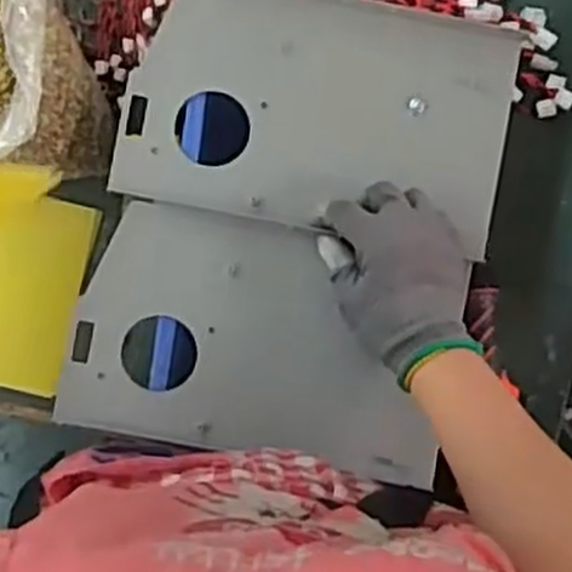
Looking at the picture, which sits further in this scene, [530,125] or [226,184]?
[530,125]

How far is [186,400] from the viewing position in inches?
26.00

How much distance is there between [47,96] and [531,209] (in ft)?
1.289

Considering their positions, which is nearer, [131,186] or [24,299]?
[131,186]

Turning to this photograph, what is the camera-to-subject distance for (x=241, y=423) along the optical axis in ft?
2.157

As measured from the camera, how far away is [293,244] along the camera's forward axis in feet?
2.195

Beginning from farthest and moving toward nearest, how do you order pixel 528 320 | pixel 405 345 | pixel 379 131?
pixel 528 320 > pixel 379 131 > pixel 405 345

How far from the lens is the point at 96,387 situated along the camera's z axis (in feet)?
2.157

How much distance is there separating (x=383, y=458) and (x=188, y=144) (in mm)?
265

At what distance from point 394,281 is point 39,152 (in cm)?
26.9

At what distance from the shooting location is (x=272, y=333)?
66.2 cm

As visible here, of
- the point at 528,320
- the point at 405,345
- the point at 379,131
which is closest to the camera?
the point at 405,345

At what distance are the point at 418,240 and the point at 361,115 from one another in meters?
0.111

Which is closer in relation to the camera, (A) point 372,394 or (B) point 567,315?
(A) point 372,394

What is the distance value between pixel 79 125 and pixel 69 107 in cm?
2.1

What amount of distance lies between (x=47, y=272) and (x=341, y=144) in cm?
25.4

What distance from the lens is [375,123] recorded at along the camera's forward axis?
2.268 feet

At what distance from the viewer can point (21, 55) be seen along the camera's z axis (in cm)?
63.5

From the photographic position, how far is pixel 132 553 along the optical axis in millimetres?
347

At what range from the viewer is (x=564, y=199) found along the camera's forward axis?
0.780 m

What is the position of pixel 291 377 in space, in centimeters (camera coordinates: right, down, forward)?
(0.4, 6.5, 65.9)

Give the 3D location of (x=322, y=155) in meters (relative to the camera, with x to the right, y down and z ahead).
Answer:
(0.026, -0.093, 0.684)

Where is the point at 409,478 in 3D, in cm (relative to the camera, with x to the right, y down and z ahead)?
(8.7, 13.7, 66.2)
